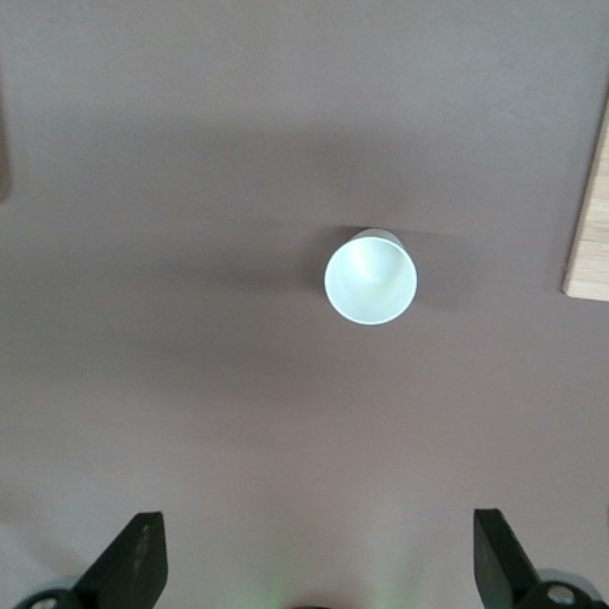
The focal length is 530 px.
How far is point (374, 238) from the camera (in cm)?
45.2
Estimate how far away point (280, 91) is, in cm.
46.1
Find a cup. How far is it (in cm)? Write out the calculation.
Pixel: (375, 297)
Edge pixels: (345, 242), (396, 317)
Size in pixels = sqrt((396 - 345)**2 + (317 - 242)**2) = 91 px
True size ~ 8.0 cm
Depth = focal length * true size / size in pixels = 530 * 8.0 / 91 = 46.6 cm
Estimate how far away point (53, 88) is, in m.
0.476
